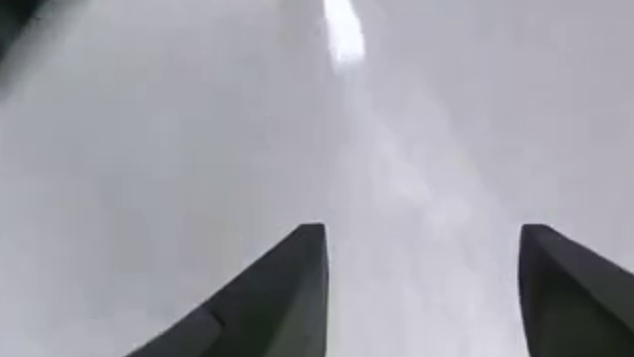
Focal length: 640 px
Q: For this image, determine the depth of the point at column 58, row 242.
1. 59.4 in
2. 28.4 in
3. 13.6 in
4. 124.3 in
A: 3
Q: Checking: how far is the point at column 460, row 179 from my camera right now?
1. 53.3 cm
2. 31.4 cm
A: 2
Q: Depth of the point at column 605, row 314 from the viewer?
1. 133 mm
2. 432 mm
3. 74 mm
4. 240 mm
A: 3
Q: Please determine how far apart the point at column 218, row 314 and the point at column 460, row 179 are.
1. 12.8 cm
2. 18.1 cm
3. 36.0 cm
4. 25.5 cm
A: 4
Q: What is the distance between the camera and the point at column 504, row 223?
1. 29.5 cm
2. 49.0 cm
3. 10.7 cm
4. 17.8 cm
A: 1
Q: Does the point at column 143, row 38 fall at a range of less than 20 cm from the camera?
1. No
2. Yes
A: 1
